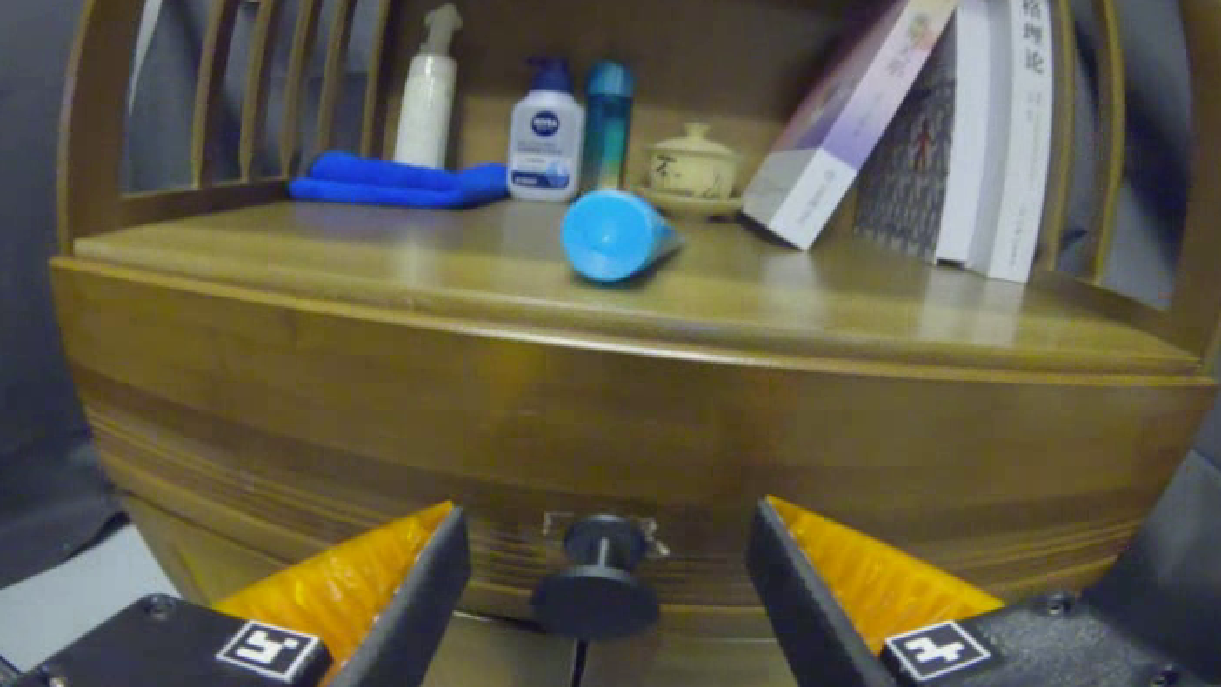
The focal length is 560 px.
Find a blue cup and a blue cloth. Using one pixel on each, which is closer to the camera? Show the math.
Blue cup: pixel (621, 235), depth ≈ 16.6 cm
Blue cloth: pixel (350, 178), depth ≈ 33.9 cm
Depths: 16.6 < 33.9
Closer: blue cup
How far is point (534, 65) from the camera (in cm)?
42.1
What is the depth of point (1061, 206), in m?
0.275
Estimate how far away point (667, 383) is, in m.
0.133
